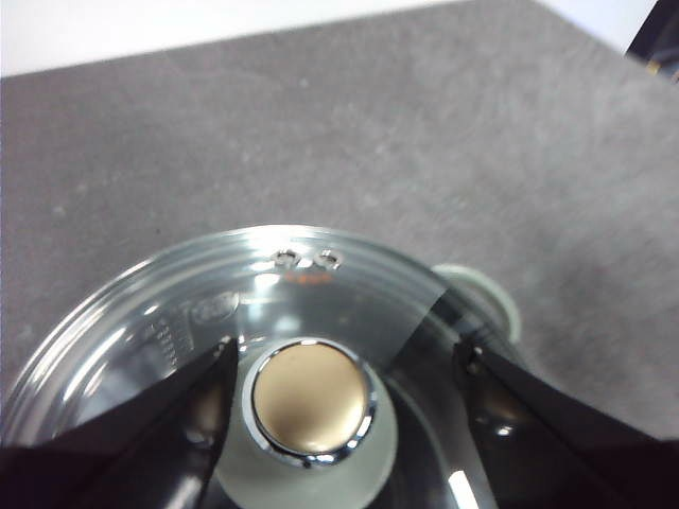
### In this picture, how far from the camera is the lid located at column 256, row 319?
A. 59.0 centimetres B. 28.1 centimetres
B

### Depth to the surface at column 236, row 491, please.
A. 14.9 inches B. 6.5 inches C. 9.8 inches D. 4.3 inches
B

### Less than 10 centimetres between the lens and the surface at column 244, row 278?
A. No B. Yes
A

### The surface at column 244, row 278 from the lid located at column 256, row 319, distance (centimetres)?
2.6 centimetres

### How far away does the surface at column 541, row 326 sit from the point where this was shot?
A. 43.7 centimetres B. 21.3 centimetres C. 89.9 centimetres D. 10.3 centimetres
A

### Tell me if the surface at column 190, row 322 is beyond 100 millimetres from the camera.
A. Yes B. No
A

